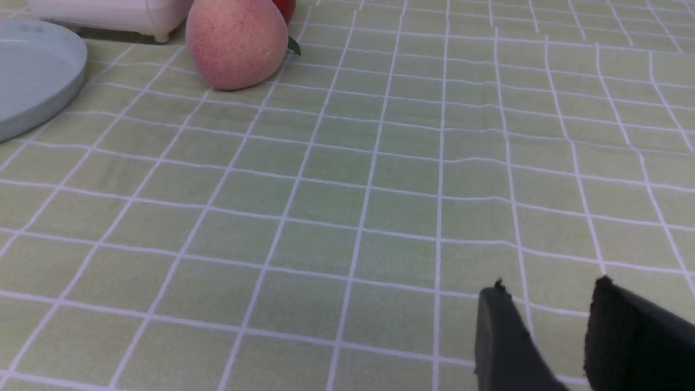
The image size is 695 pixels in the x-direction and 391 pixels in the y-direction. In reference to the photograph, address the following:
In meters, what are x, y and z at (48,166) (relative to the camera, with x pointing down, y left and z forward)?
(-0.026, 0.208, 0.333)

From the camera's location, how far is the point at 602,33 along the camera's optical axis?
0.511 m

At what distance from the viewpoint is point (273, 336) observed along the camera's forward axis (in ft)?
0.807

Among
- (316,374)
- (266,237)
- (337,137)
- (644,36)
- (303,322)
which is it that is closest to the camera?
(316,374)

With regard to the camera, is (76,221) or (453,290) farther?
(76,221)

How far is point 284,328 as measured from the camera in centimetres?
25.0

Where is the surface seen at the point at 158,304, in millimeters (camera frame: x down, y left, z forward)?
(52, 104, 258)

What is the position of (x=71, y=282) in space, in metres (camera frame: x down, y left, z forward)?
(0.042, 0.154, 0.266)

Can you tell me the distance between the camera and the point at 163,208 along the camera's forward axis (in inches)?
12.15

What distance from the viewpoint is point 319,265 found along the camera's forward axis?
0.915 ft

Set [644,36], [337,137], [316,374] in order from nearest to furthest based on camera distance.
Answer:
[316,374] < [337,137] < [644,36]

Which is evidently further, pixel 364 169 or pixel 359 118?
pixel 359 118

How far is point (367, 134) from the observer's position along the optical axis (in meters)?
0.372

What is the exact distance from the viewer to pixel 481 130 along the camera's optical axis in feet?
1.245

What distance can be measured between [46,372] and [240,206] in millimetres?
133

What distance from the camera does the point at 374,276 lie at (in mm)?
275

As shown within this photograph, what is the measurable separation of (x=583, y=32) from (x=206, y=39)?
1.238ft

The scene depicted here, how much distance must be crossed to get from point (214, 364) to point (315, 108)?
8.83 inches

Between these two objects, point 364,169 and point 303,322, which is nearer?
point 303,322

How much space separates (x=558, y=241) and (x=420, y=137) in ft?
0.415

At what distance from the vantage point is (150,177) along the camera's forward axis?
32.8 cm

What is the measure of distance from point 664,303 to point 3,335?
1.118 feet

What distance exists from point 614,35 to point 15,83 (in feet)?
1.818
